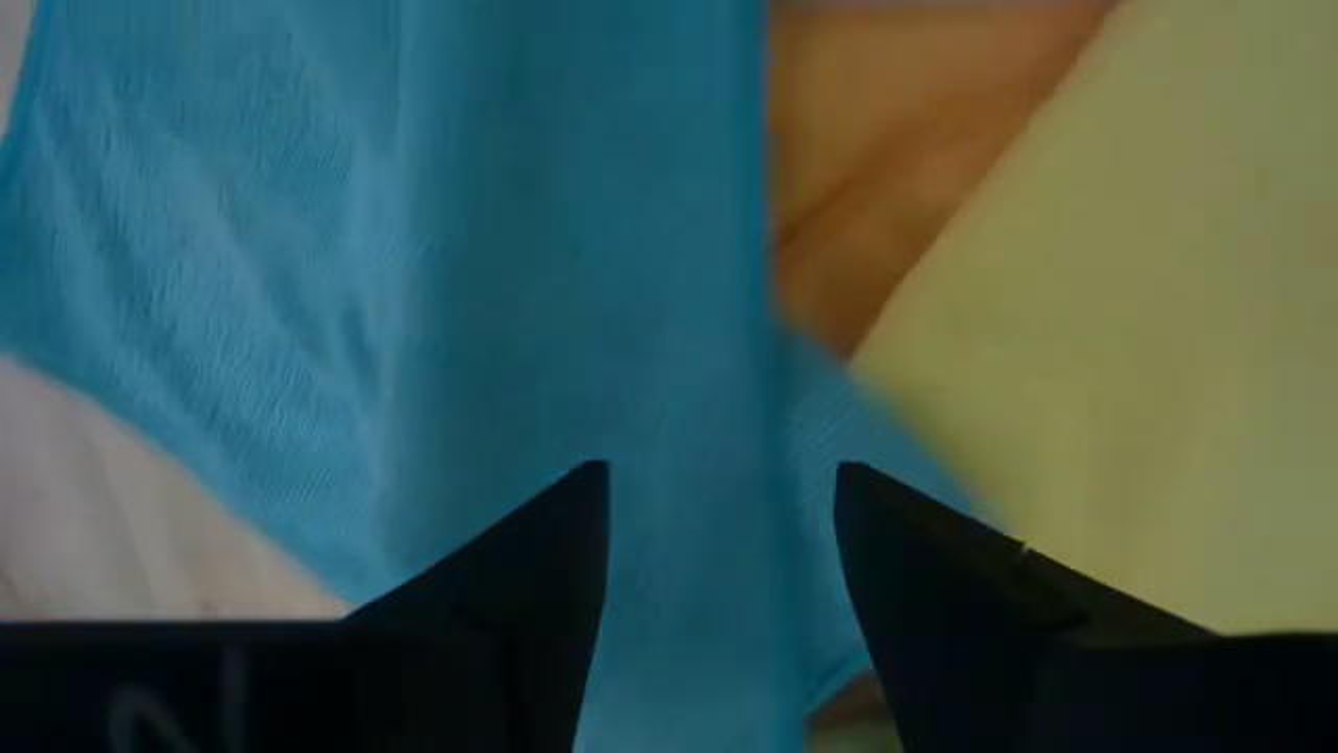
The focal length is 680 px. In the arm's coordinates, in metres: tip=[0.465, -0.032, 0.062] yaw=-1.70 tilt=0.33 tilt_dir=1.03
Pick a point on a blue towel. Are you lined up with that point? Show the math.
Blue towel: at (383, 218)
Going straight down, the gripper lands at: (781, 425)
Gap right in the picture ~ -0.105 m
Gap up in the picture ~ 0.047 m
Picture right, in the arm's axes = (cos(yaw), sin(yaw)) = (cos(-1.70), sin(-1.70)) = (-0.129, -0.992)
Picture up, in the arm's axes = (-sin(yaw), cos(yaw)) = (0.992, -0.129)
Move = gap right * picture right + gap up * picture up = -0.105 * (-0.129, -0.992) + 0.047 * (0.992, -0.129) = (0.060, 0.098) m
Target = tip + move = (0.465, -0.032) + (0.060, 0.098) = (0.525, 0.066) m
Length of the move = sqrt(0.060**2 + 0.098**2) = 0.115 m
Lined up (within 0.02 m)? 0.115 >= 0.02, so no
